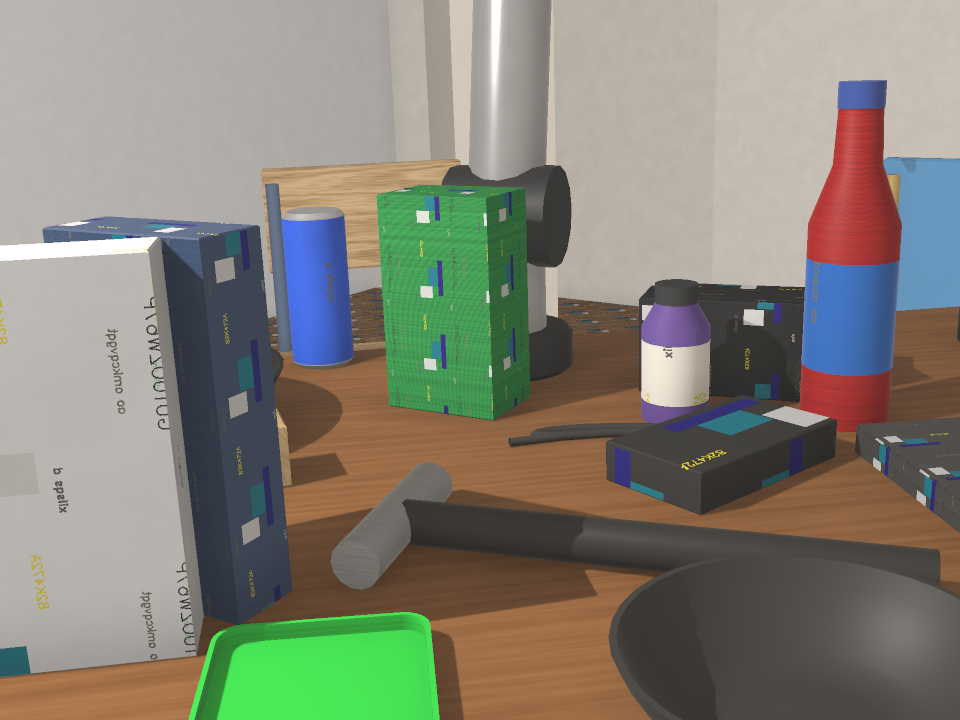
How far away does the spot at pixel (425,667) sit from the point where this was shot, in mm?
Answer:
470
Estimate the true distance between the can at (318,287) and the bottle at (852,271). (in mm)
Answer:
430
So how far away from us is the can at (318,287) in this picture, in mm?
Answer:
916
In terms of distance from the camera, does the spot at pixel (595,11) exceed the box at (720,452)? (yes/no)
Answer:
yes
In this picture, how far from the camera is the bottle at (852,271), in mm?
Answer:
714
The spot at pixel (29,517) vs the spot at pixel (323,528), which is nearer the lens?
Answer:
spot at pixel (29,517)
